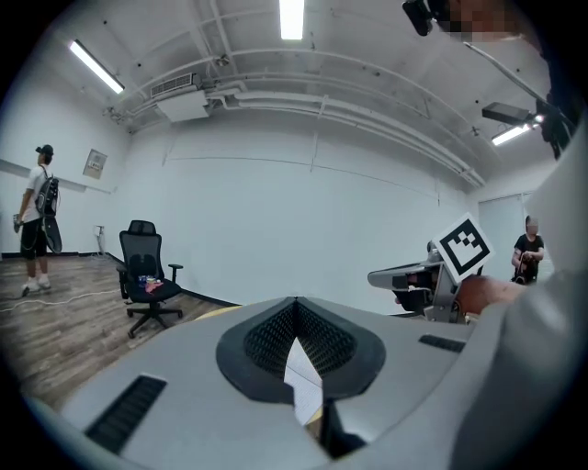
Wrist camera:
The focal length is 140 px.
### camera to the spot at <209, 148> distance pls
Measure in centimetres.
roughly 182.8 centimetres

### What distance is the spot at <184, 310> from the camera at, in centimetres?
roughly 131.7 centimetres

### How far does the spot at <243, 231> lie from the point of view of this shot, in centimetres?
roughly 177.4 centimetres

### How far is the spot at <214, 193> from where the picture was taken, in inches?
roughly 70.6 inches

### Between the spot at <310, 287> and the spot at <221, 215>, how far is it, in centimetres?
roughly 156.1 centimetres

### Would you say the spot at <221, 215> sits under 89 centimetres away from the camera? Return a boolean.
false

